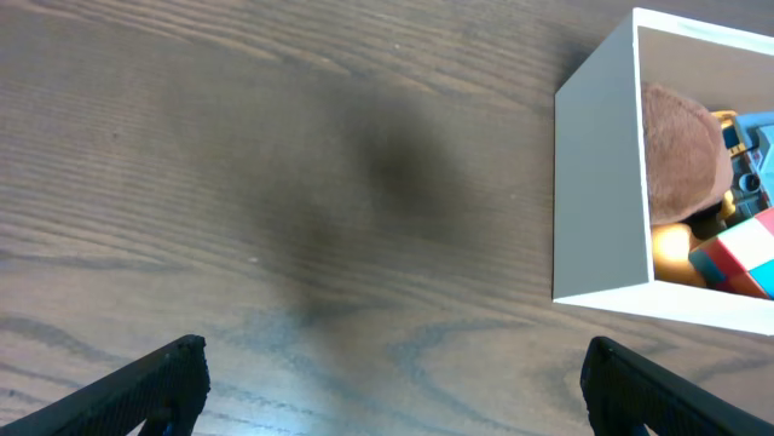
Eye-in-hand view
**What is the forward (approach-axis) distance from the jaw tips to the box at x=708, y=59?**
23.7 centimeters.

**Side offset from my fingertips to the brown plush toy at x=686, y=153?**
19.2 centimeters to the right.

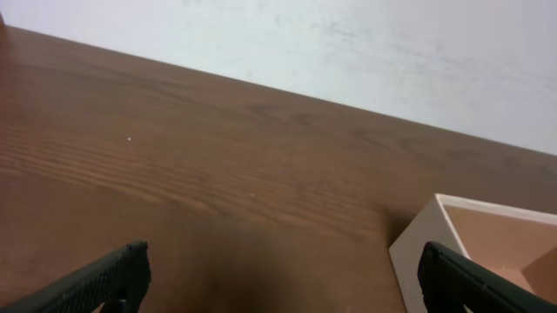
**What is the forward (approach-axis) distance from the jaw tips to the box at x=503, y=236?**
17.5 centimeters.

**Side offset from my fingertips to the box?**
25.1 centimeters to the right.

